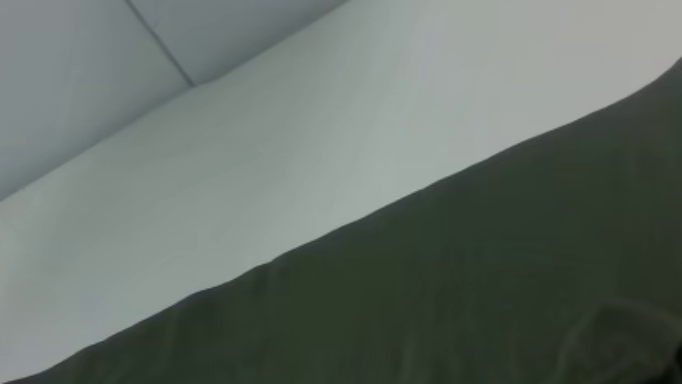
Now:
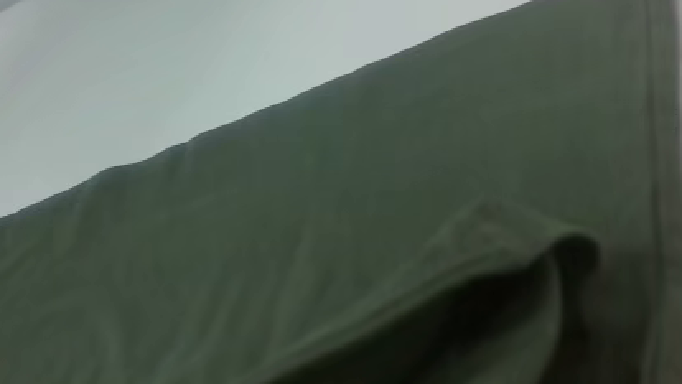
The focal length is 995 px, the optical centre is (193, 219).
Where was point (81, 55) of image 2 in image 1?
[129, 224]
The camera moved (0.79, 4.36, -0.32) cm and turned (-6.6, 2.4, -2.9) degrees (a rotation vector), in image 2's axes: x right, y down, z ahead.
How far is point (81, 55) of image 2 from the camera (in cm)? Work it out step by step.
Same point in image 1: (129, 224)
Lens distortion: small
With the camera's turn undone = (129, 224) rotated by (6.6, -2.4, 2.9) degrees = (89, 104)
Parallax in y = 104 − 55 = 49 px
Pixels from centre = 104 − 219 = -115 px
Depth = (focal length × move down − pixels from centre × move ahead) ÷ parallax = (995 × 4.36 − (-115) × (-0.32)) ÷ 49 = (4338.2 − 36.8) ÷ 49 = 4301.4 ÷ 49 = 87.8 cm
